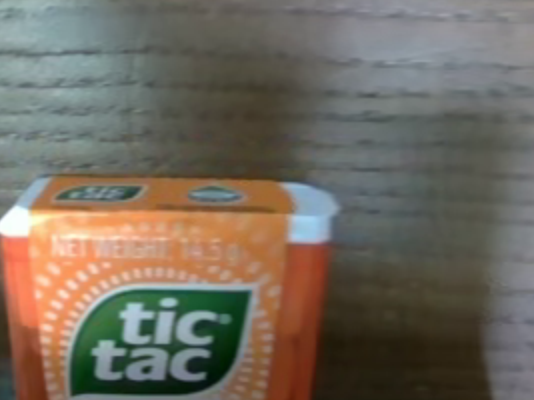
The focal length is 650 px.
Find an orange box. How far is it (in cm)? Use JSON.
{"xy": [163, 267], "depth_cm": 7.5}
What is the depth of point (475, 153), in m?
0.083
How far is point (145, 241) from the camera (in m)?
0.074
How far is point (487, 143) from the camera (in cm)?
8.3
